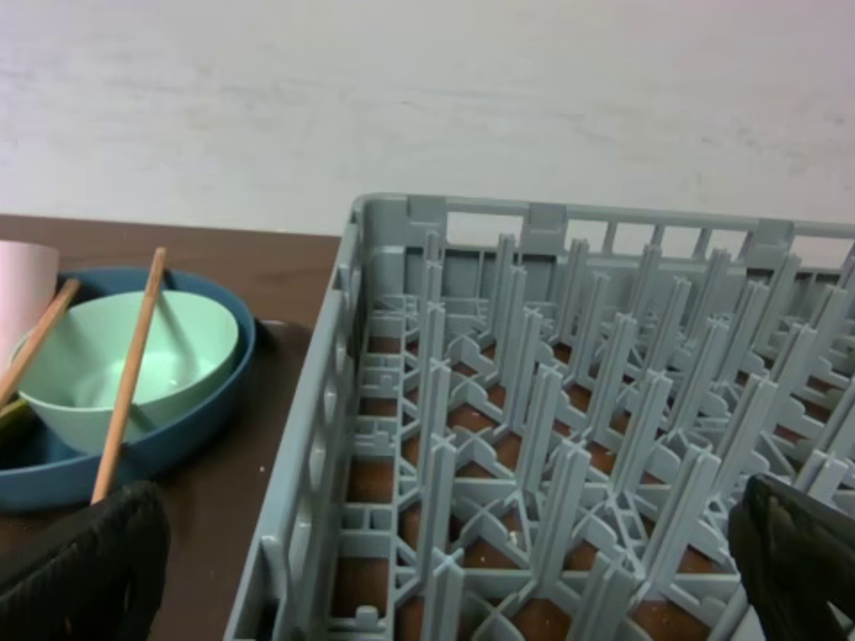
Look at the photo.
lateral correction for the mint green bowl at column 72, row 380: 22 centimeters to the left.
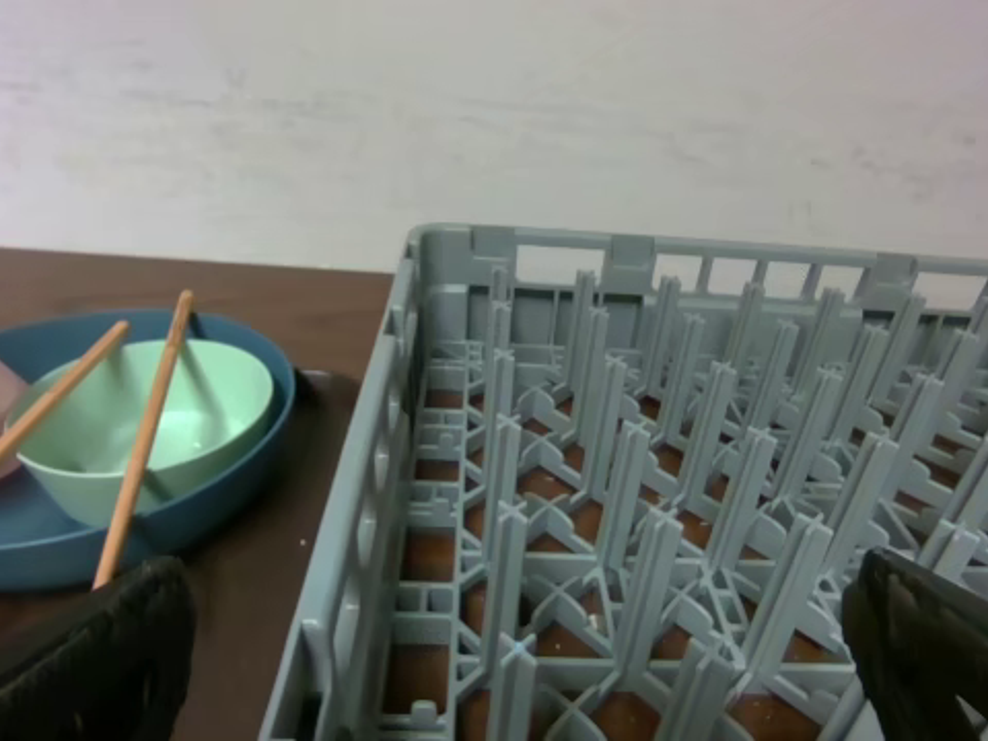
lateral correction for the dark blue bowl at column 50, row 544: 17 centimeters to the left.
